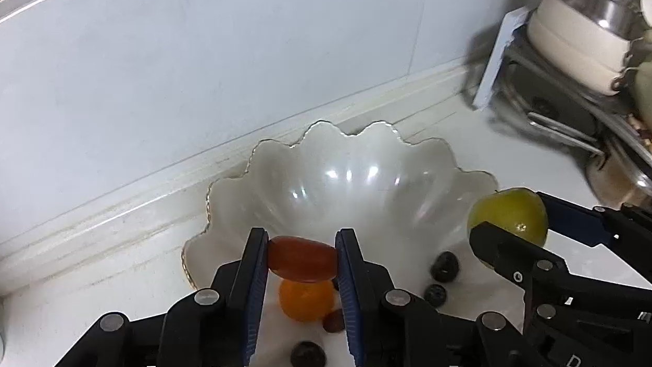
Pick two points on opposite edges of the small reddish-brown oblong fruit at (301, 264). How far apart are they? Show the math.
True size: about 1.7 cm
Edge pixels: (299, 281), (305, 238)
Size in the image = sqrt((305 - 299)^2 + (281 - 238)^2) = 43 px
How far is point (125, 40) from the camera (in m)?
0.19
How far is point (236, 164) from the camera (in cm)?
31.8
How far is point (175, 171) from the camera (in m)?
0.29
